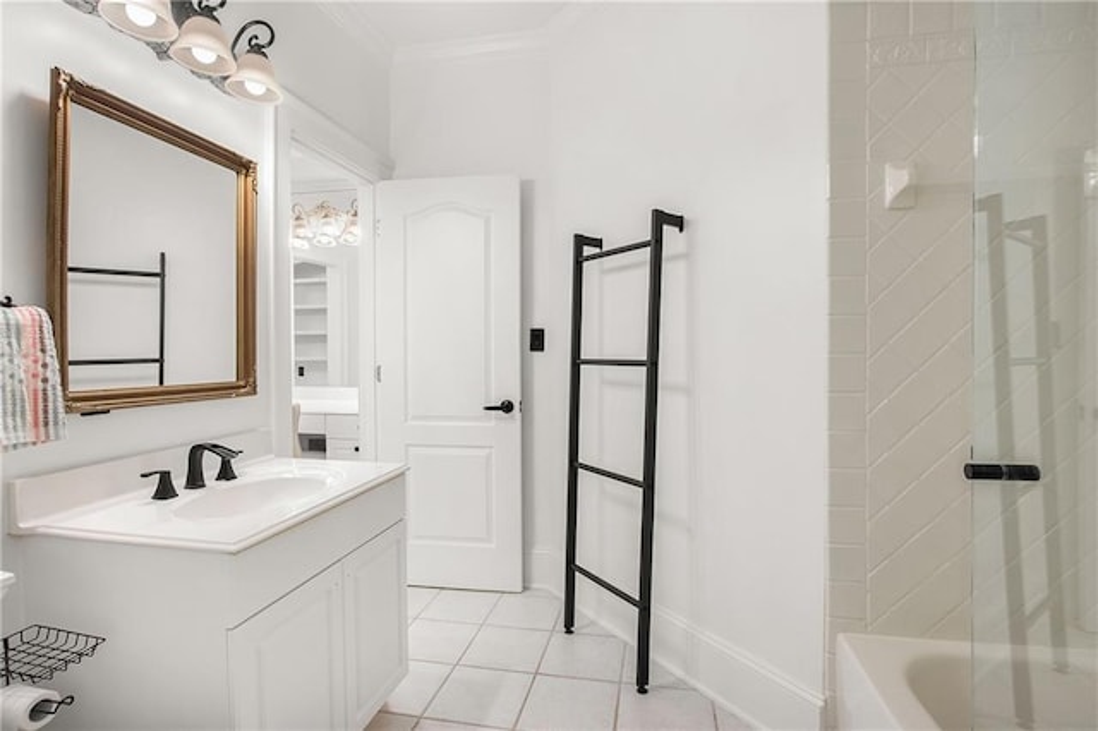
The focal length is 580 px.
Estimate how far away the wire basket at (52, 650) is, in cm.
121.9
